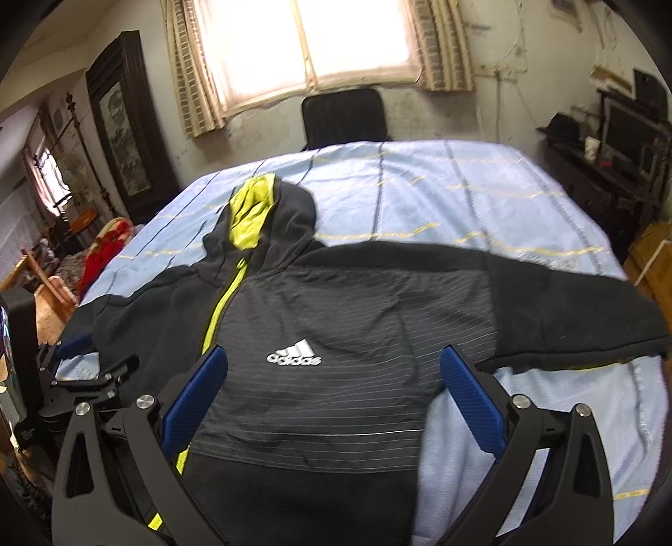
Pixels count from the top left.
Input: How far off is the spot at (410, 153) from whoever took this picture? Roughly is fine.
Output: Estimated at 50 centimeters.
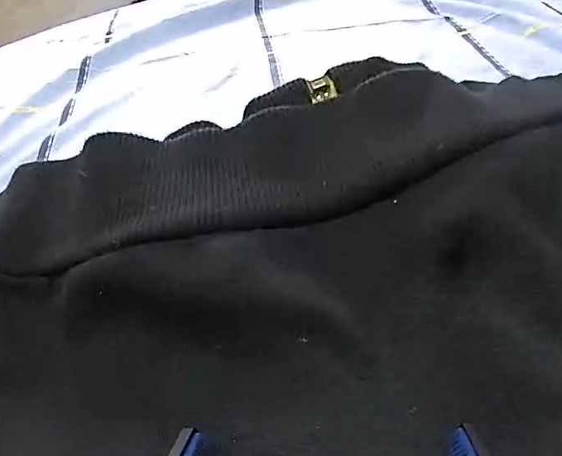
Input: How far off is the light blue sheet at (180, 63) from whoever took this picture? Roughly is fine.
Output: Estimated at 40 centimeters.
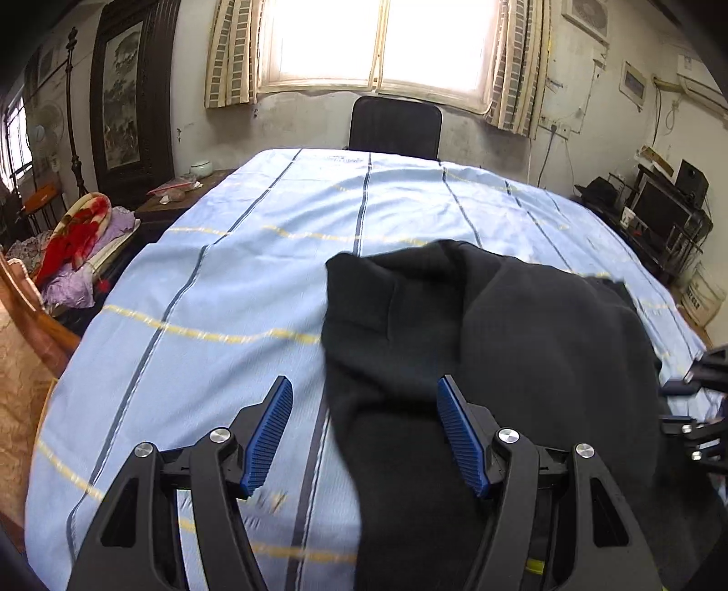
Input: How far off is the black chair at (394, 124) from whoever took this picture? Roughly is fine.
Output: Estimated at 110 centimeters.
